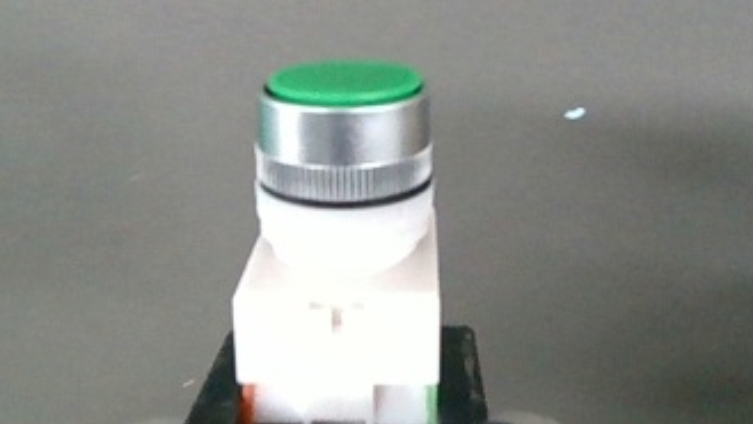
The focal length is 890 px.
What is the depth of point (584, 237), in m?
0.318
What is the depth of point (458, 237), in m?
0.319
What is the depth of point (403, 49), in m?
0.307
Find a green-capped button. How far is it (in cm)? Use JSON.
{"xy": [316, 83], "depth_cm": 13.7}
